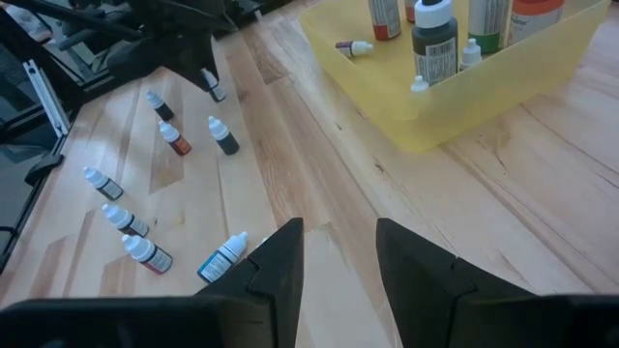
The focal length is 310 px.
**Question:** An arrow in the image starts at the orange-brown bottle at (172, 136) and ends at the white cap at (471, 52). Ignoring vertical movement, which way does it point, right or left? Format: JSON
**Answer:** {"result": "right"}

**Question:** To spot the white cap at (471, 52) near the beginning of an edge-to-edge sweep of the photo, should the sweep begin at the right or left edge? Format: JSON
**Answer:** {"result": "right"}

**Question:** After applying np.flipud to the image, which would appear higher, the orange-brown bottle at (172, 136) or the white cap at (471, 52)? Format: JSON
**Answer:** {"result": "the orange-brown bottle"}

